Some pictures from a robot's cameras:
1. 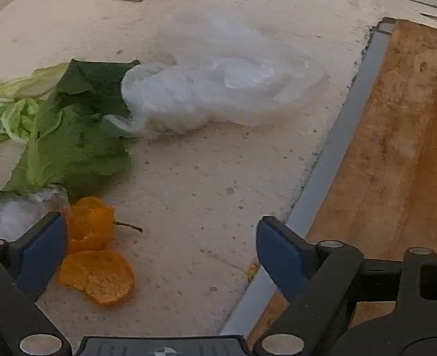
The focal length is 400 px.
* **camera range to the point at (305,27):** 12.7 in
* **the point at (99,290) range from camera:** 8.2 in
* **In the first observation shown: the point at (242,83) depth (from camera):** 9.7 in
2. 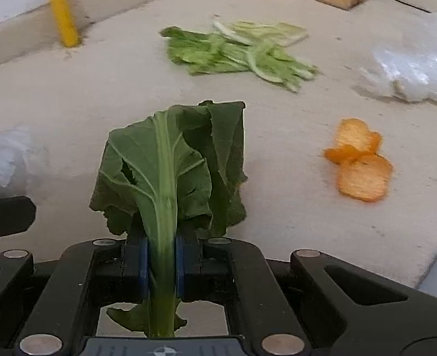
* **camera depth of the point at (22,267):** 3.2 in
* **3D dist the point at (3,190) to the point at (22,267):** 4.1 in
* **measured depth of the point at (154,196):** 4.9 in
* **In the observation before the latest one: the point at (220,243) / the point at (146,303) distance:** 2.1 in
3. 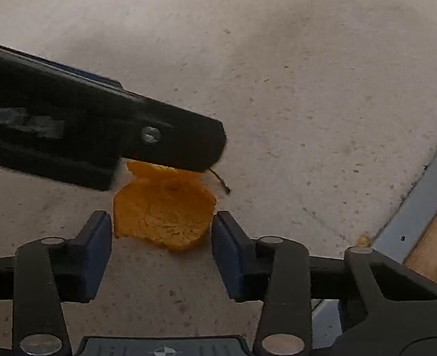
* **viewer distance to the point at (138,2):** 12.2 in
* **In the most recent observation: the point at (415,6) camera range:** 11.1 in
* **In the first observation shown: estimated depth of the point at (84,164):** 9.5 in
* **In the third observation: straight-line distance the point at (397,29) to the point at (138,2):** 8.0 in
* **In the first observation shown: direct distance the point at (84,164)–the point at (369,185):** 6.5 in
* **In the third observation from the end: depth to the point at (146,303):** 8.4 in
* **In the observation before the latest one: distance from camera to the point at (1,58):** 15.5 in
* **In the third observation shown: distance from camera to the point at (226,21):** 11.0 in
